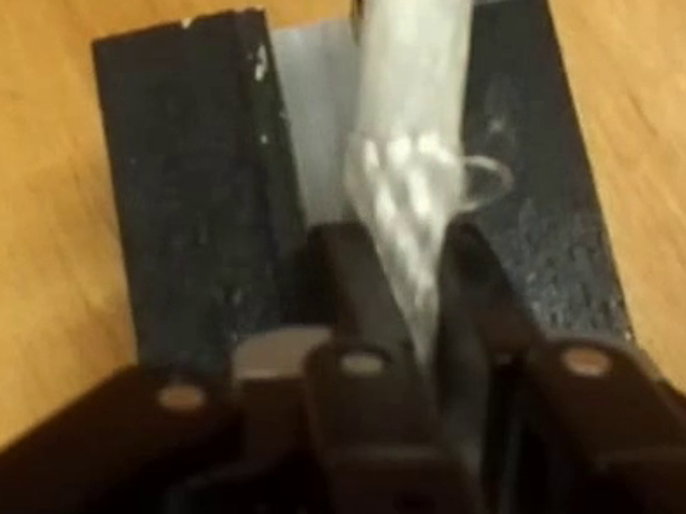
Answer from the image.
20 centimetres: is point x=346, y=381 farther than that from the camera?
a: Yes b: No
b
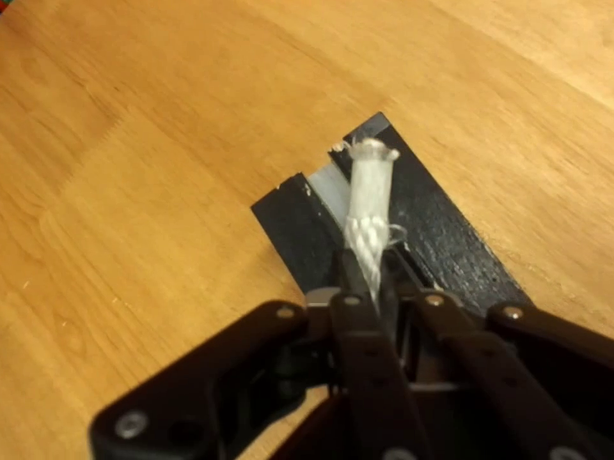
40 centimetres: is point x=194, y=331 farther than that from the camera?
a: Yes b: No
b
